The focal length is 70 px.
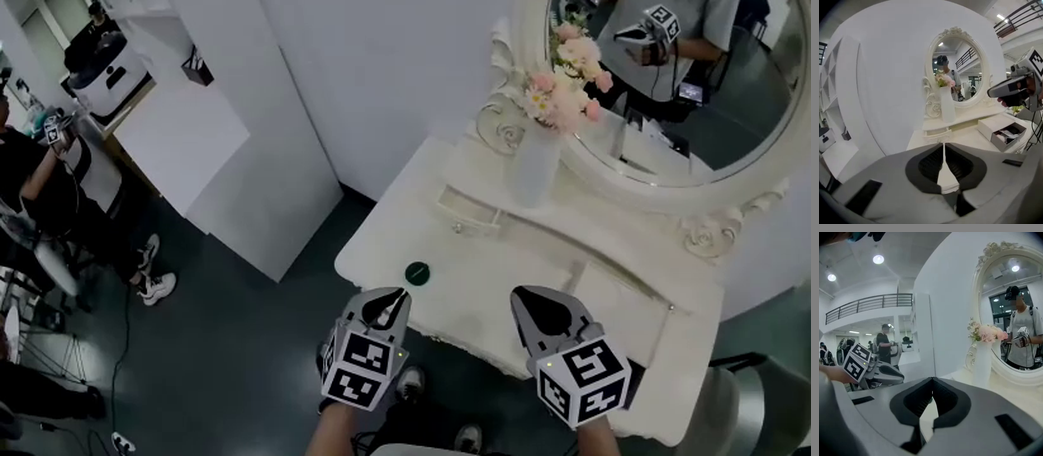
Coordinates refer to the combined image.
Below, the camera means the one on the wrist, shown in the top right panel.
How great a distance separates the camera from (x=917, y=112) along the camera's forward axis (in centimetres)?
55.1

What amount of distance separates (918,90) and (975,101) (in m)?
0.470

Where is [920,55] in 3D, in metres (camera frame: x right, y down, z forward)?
(-0.089, -0.419, 0.406)

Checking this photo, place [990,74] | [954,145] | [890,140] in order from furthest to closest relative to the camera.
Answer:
[890,140]
[990,74]
[954,145]

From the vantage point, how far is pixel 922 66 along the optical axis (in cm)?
43.2

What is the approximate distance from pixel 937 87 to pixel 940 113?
20.6 cm

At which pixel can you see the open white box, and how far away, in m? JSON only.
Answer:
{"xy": [989, 132], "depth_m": 0.273}

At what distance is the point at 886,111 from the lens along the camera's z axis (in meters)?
0.554

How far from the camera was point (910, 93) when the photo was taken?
1.655 feet

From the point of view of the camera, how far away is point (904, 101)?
0.524 metres

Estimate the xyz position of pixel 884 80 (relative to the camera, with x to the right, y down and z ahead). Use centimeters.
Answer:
(-39.0, -25.5, 47.2)

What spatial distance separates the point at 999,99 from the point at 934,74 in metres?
0.424

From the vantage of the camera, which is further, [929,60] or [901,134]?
[901,134]

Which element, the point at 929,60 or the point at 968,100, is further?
the point at 968,100

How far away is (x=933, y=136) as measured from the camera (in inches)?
14.41

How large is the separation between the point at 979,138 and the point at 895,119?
67.8 centimetres

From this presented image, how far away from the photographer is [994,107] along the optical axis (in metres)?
0.470

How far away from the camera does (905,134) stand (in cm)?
62.8
